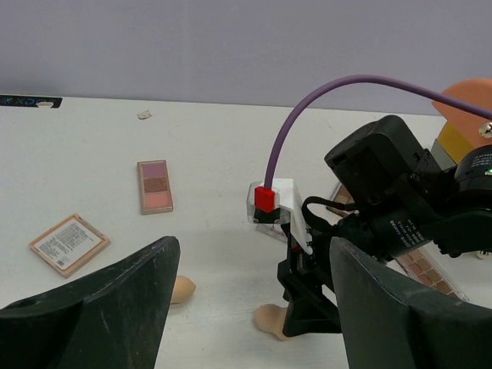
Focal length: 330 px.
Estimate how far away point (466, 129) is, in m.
0.450
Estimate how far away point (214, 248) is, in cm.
47.5
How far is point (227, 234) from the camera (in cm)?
49.4
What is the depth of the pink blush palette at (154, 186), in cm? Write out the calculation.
Real span ≈ 4.6 cm
Endpoints: (139, 188), (169, 185)
Span in pixels = √((169 − 139)² + (188 − 185)²) = 30 px
Depth = focal length × real span ÷ span in pixels = 330 × 4.6 ÷ 30 = 50.6 cm
